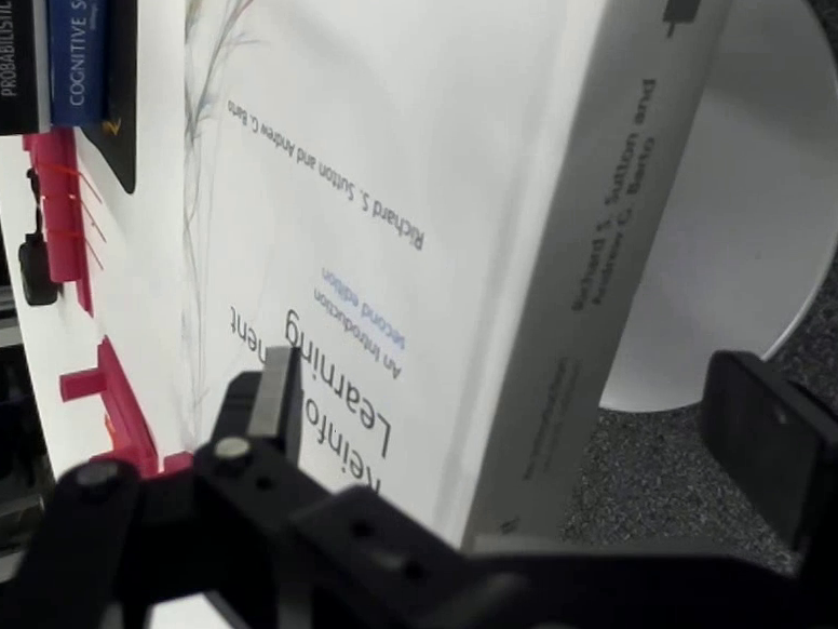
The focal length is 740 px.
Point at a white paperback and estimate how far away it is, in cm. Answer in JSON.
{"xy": [449, 49], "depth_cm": 14.9}
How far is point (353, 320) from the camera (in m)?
0.199
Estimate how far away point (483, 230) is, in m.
0.149
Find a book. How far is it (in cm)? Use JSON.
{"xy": [85, 108], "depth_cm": 50.5}
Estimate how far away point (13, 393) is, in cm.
369.6
